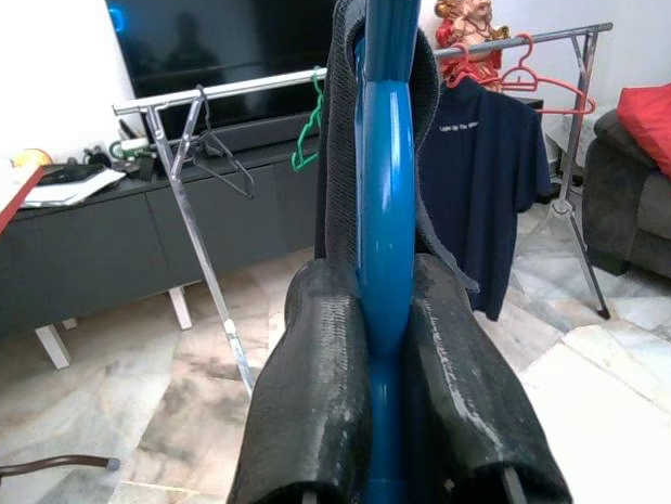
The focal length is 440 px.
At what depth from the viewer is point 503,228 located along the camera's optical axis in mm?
1074

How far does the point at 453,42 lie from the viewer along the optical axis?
164.1 cm

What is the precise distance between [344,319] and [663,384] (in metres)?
1.342

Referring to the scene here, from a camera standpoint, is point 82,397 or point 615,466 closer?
point 615,466

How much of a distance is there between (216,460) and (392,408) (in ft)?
3.597

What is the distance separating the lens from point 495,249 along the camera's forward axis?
1.107m

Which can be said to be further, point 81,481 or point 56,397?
point 56,397

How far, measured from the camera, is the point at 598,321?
4.271ft

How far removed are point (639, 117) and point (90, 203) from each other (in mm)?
1532

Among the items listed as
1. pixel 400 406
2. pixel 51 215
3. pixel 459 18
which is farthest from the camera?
pixel 459 18

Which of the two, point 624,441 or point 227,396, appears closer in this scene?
point 624,441

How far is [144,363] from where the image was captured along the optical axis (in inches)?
53.40

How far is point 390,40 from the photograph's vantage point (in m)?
0.079

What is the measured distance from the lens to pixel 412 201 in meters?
0.077

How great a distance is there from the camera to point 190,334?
146.8cm

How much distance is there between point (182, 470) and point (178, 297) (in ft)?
1.886

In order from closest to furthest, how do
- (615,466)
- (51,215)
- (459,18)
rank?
(615,466)
(51,215)
(459,18)

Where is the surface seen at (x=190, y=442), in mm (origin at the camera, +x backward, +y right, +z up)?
(-1074, -359, -471)

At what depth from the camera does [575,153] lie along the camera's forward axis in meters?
1.291

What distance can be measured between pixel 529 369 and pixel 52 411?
1.320 metres

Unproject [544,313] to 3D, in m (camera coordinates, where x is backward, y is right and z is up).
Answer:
(-1.363, 0.663, -0.196)

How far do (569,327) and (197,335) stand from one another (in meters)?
1.177

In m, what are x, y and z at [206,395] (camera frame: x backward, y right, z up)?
(-1.212, -0.359, -0.398)
